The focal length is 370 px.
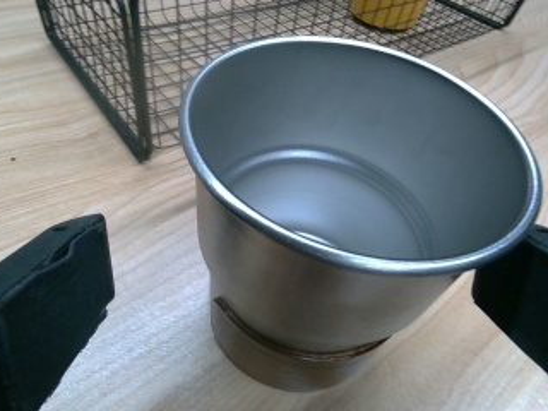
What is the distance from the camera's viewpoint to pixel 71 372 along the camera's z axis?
0.116 metres

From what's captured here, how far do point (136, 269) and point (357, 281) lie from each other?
108mm

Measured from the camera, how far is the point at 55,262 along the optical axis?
6.4 cm

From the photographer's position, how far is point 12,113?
0.628ft

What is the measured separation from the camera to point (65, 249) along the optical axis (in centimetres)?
6.7

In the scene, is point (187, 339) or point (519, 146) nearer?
point (519, 146)

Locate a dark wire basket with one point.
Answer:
(141, 77)

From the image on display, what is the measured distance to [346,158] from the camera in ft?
0.413

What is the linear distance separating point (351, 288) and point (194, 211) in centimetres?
11.4

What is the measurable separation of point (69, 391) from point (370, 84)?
0.133 m

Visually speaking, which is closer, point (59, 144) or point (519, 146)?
point (519, 146)

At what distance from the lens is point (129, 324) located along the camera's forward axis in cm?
12.9

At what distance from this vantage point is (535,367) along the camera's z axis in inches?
5.62

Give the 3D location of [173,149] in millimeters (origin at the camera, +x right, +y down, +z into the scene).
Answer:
(-52, -29, 191)

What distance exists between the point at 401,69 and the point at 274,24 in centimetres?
22.6

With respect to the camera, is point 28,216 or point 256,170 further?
point 28,216

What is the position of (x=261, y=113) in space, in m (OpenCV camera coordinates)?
(-0.004, -0.027, 0.111)

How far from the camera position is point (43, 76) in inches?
8.54
